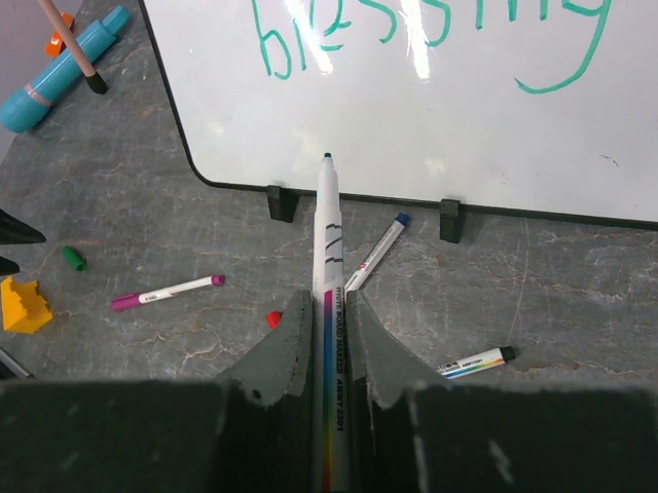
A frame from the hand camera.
- From the camera's viewpoint, is point column 51, row 137 closer in than point column 423, row 350?
- no
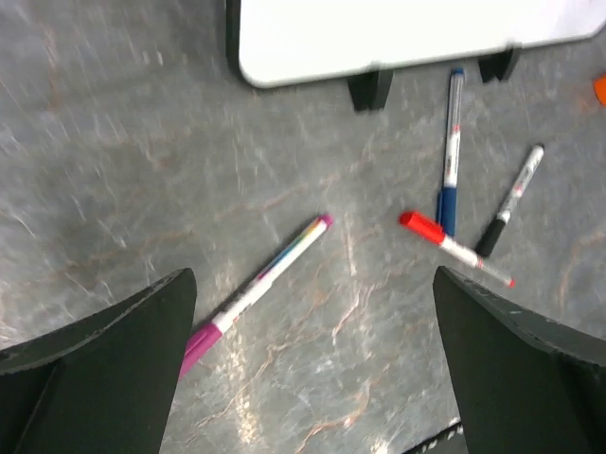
- From the camera's viewpoint, is point column 48, row 106 closer in than point column 403, row 184?
- yes
